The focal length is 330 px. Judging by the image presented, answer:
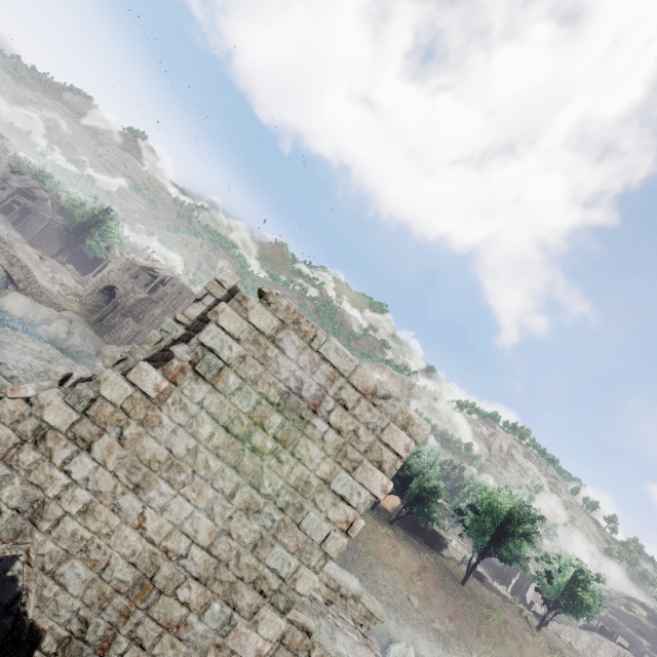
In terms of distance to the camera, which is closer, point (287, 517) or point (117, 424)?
point (117, 424)

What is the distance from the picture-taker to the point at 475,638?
3212cm

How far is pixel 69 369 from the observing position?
6184 mm

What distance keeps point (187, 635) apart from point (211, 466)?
8.88ft

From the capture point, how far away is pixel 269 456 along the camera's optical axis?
231 inches

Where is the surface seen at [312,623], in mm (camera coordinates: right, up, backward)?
(-329, -6110, -6801)

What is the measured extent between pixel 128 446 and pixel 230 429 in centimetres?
164

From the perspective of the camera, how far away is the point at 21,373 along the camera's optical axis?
582cm

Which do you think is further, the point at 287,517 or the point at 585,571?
the point at 585,571

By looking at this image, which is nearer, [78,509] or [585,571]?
[78,509]

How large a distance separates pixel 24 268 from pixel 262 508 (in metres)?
42.5

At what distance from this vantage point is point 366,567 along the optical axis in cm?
3134

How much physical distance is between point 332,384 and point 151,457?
330 cm

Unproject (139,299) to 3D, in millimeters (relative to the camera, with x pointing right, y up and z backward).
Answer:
(-26144, 4038, -45344)

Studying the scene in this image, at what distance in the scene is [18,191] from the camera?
6372 centimetres

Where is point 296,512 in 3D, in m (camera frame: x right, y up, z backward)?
(-0.58, -3.29, -5.86)

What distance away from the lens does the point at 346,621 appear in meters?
9.58

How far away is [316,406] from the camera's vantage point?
19.9 feet

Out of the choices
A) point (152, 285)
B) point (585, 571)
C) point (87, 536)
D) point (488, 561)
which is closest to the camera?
point (87, 536)

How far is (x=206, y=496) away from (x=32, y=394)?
10.6 feet

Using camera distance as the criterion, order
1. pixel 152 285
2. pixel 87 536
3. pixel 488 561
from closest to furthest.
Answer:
pixel 87 536
pixel 152 285
pixel 488 561

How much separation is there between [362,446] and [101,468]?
444 cm

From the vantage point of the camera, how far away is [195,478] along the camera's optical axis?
221 inches
